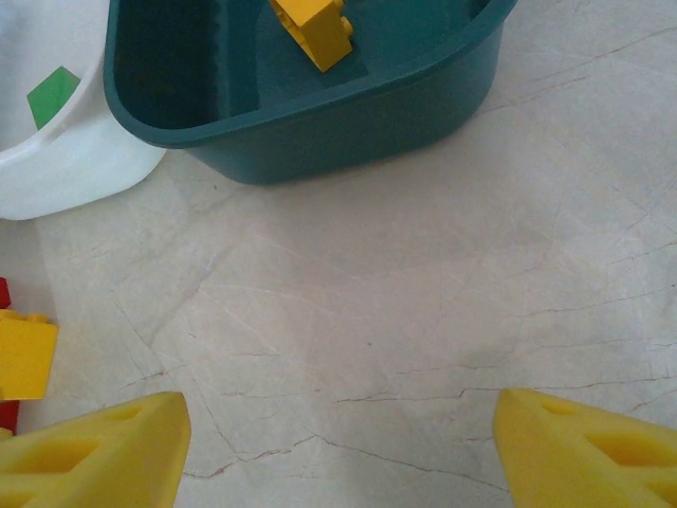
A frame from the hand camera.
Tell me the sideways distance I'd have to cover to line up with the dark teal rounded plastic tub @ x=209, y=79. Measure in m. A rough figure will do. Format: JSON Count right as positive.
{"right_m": -0.07}

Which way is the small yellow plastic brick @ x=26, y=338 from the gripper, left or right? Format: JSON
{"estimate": "left"}

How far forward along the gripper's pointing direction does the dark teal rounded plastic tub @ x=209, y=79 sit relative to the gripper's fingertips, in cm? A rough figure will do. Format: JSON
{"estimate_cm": 18}

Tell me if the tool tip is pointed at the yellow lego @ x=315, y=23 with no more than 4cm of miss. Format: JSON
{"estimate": false}

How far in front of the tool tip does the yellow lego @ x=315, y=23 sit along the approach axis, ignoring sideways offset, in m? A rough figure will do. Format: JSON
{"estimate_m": 0.15}

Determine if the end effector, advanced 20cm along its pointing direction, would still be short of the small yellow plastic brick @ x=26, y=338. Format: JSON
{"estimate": false}

